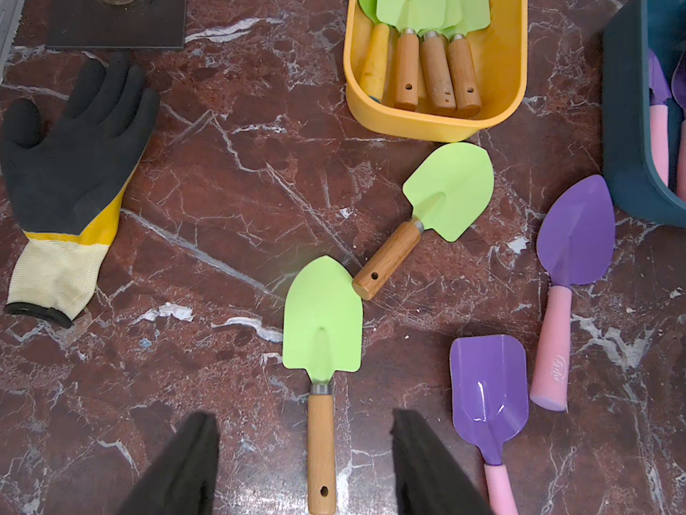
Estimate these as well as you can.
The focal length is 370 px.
How far back from the lens is the pointed green shovel located at 325,310, in centimetres?
34.6 centimetres
What's the straight-line gap from fingertip to the pointed purple shovel located at 575,239, in centimetres?
38.1 centimetres
Looking at the image, how far left or right of the fingertips is the pointed green shovel located at 325,310, in centimetres?
2.1 centimetres to the right
